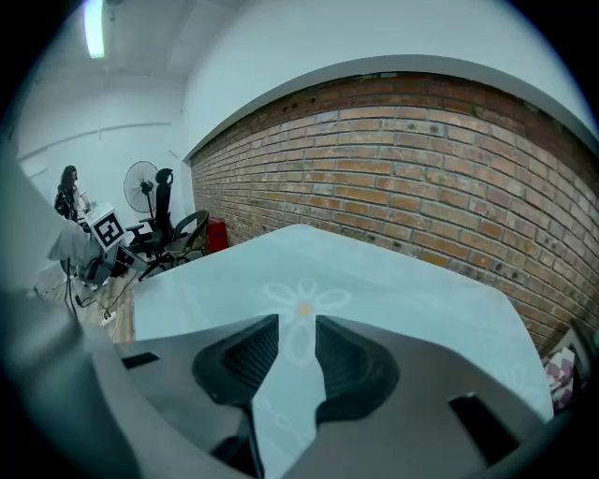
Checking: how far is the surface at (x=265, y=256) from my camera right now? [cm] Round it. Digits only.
35

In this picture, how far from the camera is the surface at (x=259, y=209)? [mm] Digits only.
1005

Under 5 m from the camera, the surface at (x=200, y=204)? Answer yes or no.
yes

